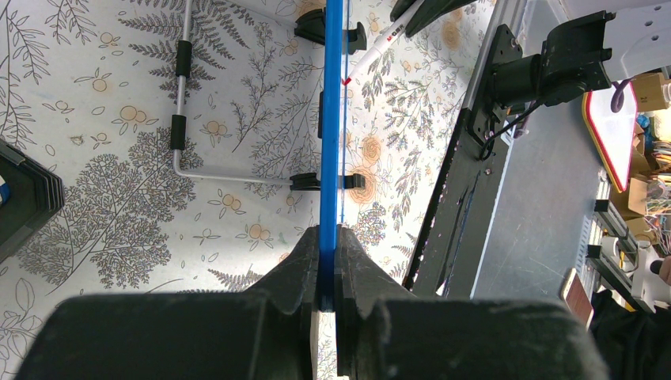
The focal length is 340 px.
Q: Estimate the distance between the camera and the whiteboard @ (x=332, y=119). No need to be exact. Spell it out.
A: Eleven centimetres
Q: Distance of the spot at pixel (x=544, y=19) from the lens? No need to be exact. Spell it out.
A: Sixty-two centimetres
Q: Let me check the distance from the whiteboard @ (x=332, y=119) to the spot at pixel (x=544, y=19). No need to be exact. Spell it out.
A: Seventy-one centimetres
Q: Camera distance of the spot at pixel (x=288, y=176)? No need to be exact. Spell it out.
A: Thirty-two centimetres
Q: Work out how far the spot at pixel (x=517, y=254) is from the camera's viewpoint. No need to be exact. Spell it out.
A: Fifty-six centimetres
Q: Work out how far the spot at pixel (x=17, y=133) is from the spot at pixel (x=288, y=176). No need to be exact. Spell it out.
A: Nineteen centimetres
